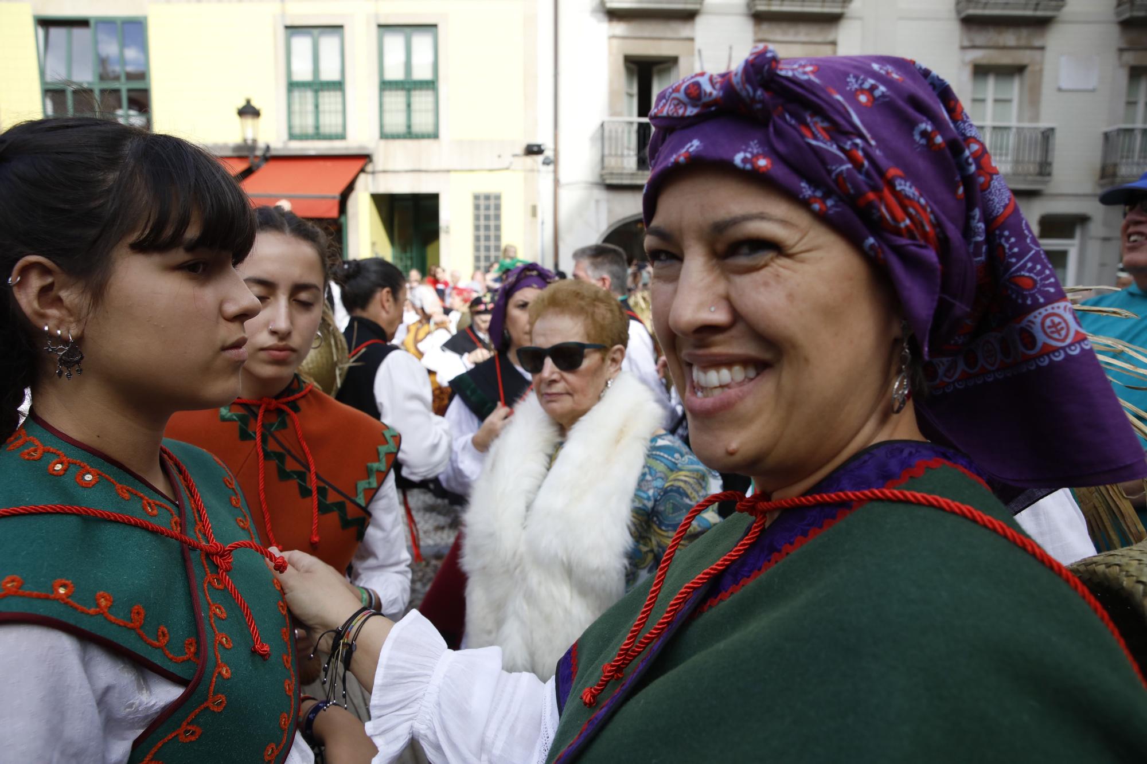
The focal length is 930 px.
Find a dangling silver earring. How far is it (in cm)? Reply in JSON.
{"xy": [902, 379], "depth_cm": 66.3}
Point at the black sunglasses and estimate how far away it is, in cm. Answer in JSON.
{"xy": [556, 353], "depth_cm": 131.7}
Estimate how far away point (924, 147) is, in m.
0.64
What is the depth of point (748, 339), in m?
0.66
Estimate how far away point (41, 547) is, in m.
0.66
